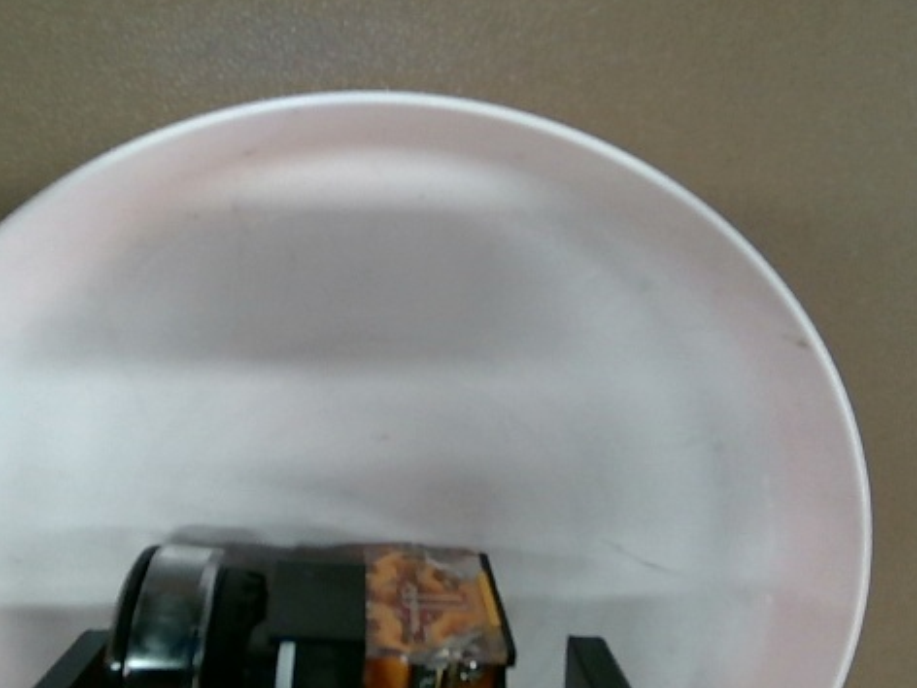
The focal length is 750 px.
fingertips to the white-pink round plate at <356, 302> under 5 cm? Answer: No
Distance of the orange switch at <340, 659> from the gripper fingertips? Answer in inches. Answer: About 1.8 in
